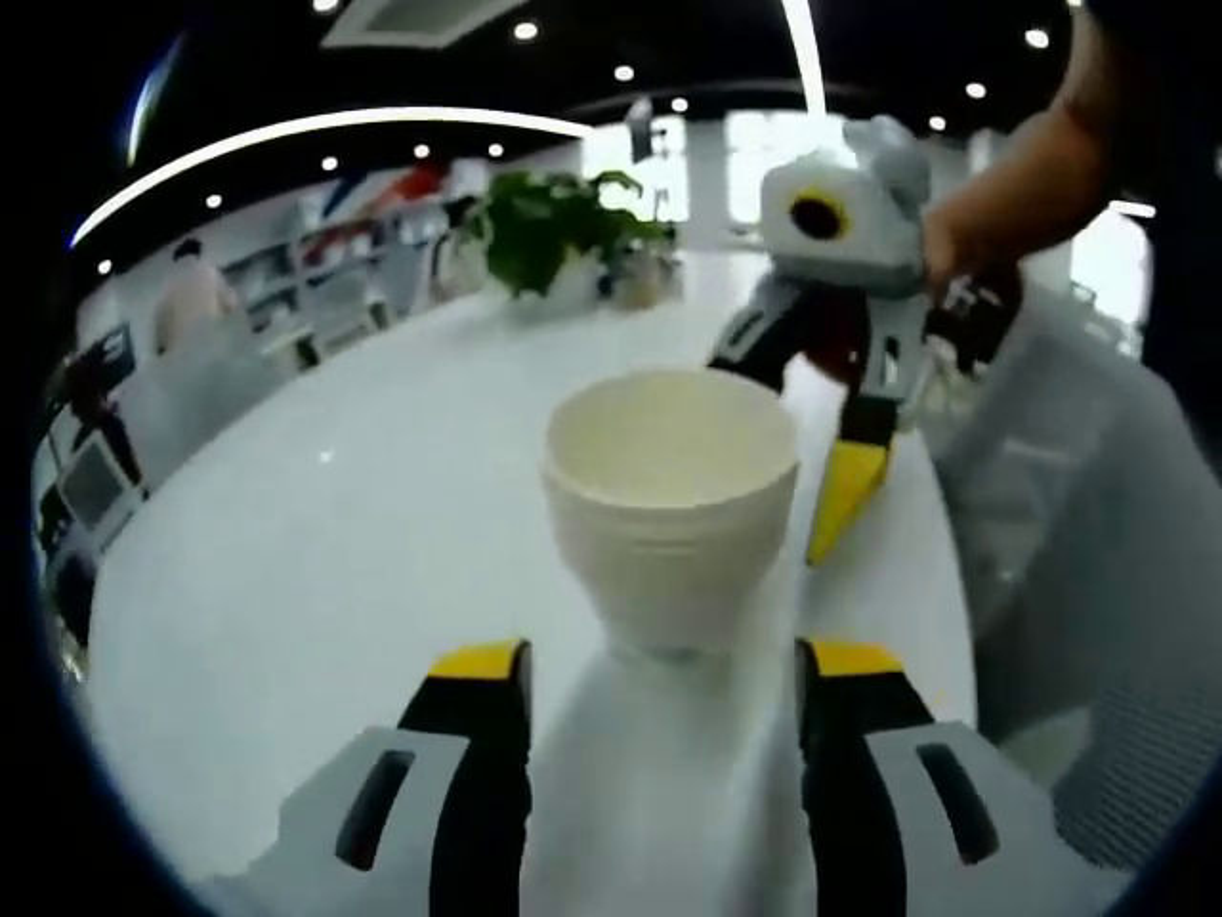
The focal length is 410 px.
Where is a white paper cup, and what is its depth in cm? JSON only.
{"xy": [680, 434], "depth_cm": 12.4}
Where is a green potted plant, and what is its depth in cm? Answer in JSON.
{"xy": [537, 224], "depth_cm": 54.7}
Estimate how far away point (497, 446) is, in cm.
33.0
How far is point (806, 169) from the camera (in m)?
0.126
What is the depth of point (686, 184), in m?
4.511
